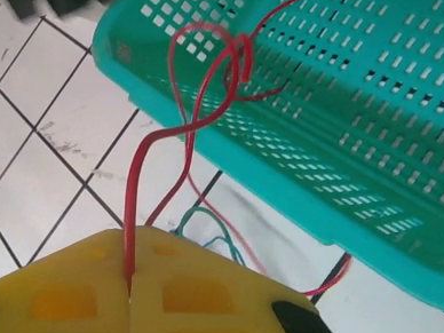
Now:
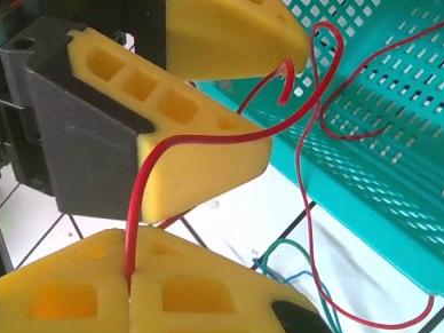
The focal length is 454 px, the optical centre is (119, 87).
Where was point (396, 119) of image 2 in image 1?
[294, 75]
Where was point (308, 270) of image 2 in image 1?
[221, 235]
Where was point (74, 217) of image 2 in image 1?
out of view
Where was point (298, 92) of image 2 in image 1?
[201, 57]
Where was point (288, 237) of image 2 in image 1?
[202, 204]
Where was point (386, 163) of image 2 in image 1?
[287, 119]
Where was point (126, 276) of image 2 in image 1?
on the gripper
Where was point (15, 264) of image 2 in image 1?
out of view
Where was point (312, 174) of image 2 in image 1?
[211, 138]
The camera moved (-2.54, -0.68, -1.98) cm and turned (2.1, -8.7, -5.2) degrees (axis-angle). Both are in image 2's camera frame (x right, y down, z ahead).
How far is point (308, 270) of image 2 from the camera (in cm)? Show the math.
In image 1: (221, 235)
Lens distortion: small
Corrected for the turn = (221, 235) rotated by (-2.1, 8.7, 5.2) degrees = (283, 273)
Shift in x = 283 − 308 = -25 px
Pixels from centre = 283 − 119 = 164 px
Depth = (focal length × move right − pixels from centre × move ahead) ÷ shift = (454 × (-2.54) − 164 × (-1.98)) ÷ (-25) = (-1153.16 − (-324.72)) ÷ (-25) = -828.44 ÷ (-25) = 33.1 cm
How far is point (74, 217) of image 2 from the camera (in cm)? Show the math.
In image 1: out of view, so can't triangulate
Depth by eye ≈ 49.9 cm
